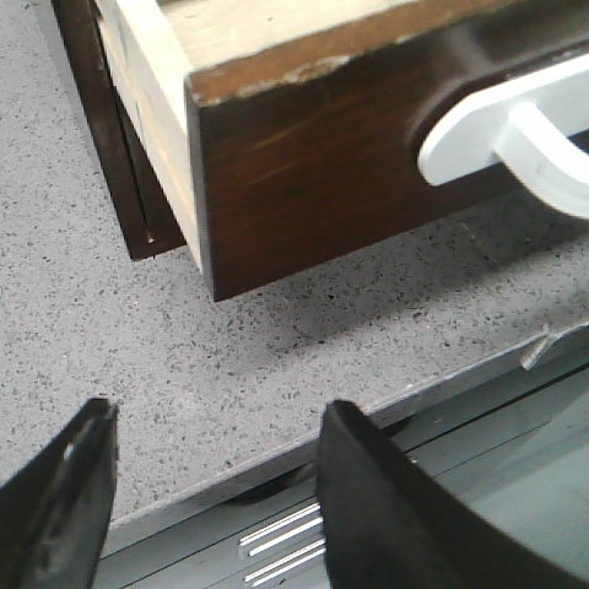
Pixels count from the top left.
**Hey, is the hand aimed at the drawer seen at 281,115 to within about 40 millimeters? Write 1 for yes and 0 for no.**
0

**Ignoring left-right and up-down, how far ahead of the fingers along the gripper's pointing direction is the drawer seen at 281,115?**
The drawer seen at 281,115: 24 millimeters.

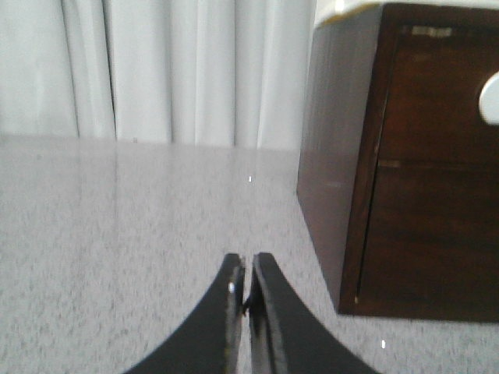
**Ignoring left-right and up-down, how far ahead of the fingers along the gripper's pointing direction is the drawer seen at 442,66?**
The drawer seen at 442,66: 142 millimeters.

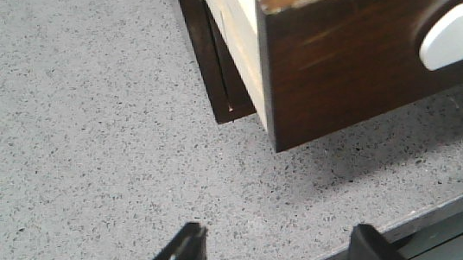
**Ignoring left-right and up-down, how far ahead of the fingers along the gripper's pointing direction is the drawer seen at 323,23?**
The drawer seen at 323,23: 25 millimeters.

